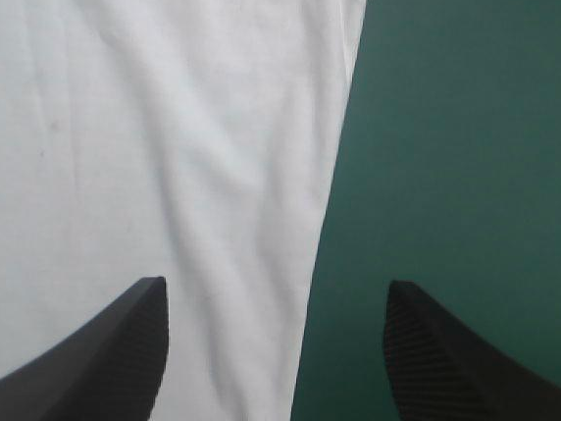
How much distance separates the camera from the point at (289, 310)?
~26.5 cm
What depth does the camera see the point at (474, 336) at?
~9.4 cm
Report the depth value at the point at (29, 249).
~24.9 cm
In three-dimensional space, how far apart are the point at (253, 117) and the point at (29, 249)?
~13.3 cm
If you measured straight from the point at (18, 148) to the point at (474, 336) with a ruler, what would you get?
~23.1 cm
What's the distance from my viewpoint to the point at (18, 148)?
~24.2 cm
